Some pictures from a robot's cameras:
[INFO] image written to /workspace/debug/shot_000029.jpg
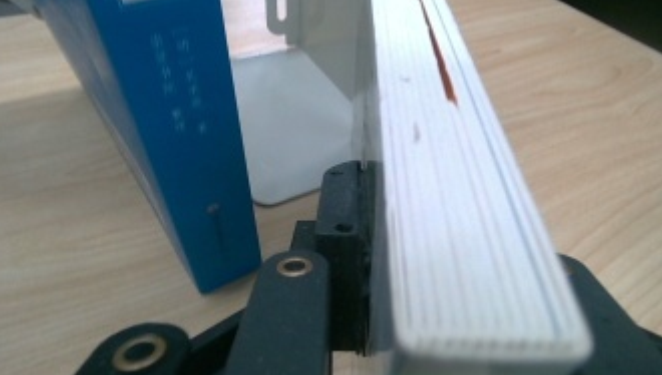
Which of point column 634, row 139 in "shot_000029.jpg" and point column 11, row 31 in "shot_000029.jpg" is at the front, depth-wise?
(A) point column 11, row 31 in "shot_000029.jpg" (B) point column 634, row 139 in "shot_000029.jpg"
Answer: B
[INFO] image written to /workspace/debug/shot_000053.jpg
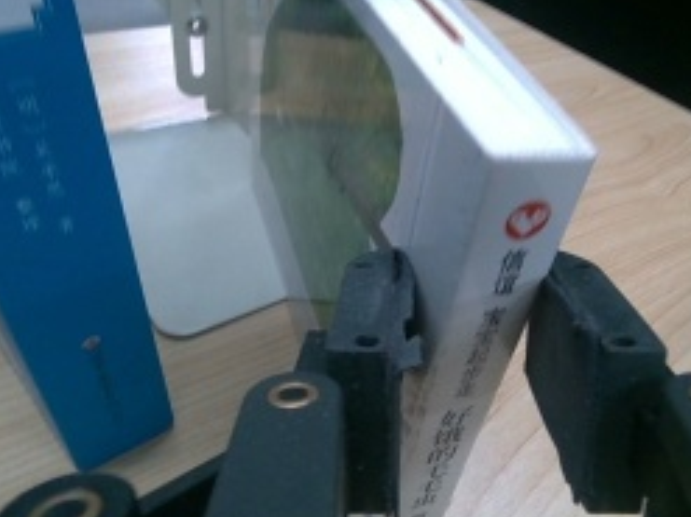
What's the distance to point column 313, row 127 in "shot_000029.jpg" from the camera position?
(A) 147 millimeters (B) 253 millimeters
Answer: B
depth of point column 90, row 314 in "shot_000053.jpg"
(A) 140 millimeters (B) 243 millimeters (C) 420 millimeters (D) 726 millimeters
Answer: A
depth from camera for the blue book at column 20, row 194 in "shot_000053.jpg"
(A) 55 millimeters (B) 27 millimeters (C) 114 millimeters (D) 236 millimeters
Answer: C
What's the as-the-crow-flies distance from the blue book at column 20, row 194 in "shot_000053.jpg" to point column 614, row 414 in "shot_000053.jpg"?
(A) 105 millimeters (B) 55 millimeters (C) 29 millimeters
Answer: A
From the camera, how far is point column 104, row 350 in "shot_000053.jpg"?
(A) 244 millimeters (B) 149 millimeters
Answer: B
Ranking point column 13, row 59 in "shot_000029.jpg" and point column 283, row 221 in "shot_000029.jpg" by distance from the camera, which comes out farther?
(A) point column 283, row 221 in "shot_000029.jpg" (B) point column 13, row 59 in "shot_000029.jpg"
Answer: B
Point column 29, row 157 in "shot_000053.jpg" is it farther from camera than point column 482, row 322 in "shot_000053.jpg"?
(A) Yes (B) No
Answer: A
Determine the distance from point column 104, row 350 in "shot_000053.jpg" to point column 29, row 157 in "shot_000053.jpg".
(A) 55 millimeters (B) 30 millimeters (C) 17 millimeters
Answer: A
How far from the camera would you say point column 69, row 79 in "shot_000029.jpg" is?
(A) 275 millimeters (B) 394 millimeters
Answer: A
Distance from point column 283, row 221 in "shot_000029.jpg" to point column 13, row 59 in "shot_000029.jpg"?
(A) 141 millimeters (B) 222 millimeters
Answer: B
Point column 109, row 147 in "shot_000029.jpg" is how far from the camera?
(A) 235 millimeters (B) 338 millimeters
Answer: A
